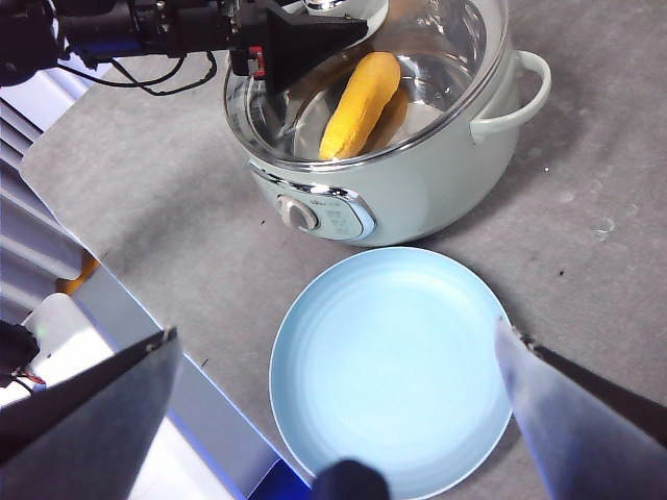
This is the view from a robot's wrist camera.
Fingertips to the corn, what's the distance? 326 millimetres
pointing line of jaws within 30 millimetres of the steamer
Answer yes or no. no
gripper to the plate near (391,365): go left or go right? right
From the camera's perspective on the wrist, up or down to point at the plate? down
